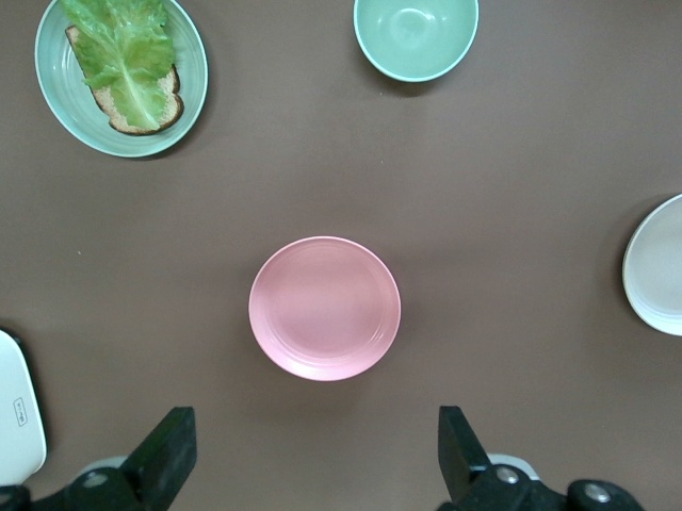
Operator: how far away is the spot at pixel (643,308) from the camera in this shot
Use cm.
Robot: 53.9 cm
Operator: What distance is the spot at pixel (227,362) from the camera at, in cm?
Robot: 57.9 cm
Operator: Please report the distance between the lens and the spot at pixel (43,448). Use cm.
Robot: 58.1 cm
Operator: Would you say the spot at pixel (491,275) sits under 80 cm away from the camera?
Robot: yes
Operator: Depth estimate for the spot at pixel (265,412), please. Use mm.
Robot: 595 mm
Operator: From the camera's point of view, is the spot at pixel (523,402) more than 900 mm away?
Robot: no
